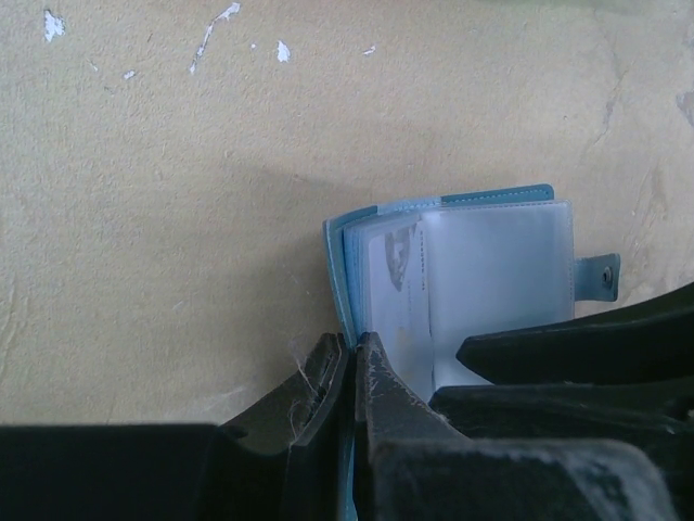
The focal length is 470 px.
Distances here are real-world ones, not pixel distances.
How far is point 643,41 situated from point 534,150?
0.11 metres

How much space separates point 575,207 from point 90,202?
0.23m

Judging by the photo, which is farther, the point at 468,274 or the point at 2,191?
the point at 468,274

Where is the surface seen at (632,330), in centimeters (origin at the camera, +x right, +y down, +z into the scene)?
(9.8, 2.4, 15.3)

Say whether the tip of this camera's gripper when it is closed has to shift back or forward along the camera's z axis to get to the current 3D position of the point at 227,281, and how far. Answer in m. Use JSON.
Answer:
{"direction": "forward", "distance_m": 0.026}

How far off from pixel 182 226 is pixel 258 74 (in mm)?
61

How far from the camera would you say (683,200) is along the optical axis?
0.29m

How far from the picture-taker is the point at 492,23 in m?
0.21

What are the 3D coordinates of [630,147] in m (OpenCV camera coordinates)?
(0.167, -0.067, 0.263)

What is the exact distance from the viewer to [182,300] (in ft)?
0.55

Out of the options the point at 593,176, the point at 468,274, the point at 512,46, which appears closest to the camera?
the point at 468,274

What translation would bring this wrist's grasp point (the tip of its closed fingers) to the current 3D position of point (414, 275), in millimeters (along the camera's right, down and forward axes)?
(24, -21, 30)

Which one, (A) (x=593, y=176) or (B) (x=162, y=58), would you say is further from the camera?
(A) (x=593, y=176)

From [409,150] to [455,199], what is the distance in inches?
1.15

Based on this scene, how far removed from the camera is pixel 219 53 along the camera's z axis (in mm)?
166

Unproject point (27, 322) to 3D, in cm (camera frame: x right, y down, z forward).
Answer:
(-9.9, 1.9, 15.0)

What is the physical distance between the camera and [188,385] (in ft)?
0.56

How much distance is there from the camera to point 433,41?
7.91 inches

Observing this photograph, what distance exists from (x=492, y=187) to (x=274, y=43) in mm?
117

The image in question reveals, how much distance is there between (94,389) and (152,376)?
0.70 inches

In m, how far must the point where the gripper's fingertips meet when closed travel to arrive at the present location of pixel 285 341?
0.05

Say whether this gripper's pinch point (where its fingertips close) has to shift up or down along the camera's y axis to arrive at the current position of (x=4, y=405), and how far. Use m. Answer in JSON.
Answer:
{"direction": "down", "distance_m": 0.019}

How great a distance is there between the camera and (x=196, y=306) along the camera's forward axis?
0.17m

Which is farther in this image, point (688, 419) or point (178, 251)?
point (178, 251)

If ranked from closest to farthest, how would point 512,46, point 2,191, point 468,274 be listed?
point 2,191
point 468,274
point 512,46

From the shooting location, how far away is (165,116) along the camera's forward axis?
0.527ft

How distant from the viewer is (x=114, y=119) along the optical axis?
154mm
